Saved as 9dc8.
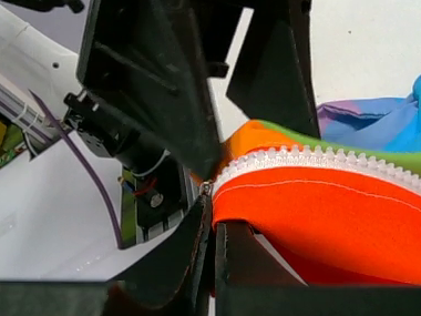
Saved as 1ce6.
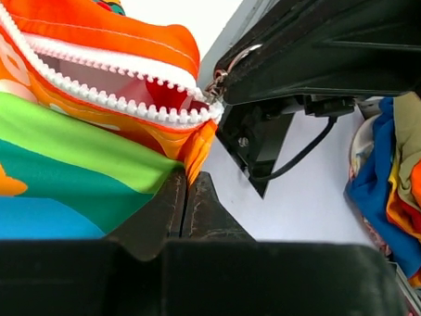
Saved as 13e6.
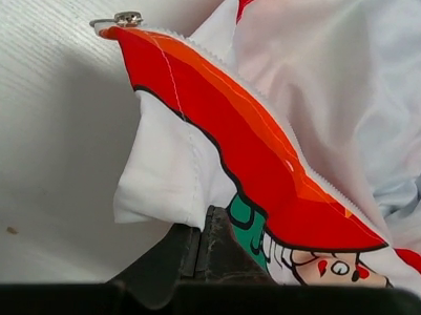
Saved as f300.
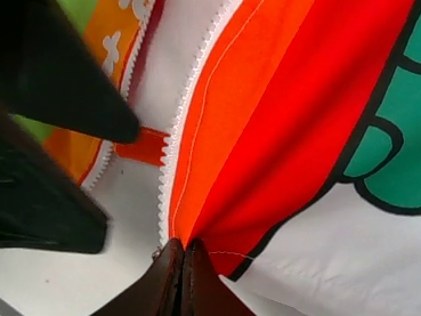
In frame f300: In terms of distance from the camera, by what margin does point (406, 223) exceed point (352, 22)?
Approx. 3.1 cm.
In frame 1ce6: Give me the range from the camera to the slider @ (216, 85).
Approx. 13.3 cm.
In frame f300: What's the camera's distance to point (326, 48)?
Approx. 15.6 cm.
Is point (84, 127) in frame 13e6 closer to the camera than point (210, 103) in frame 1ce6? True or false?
False.
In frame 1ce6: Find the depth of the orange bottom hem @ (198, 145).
Approx. 13.1 cm.
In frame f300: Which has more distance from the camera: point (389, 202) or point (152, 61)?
Point (152, 61).
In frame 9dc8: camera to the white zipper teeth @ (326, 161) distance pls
Approx. 12.8 cm.
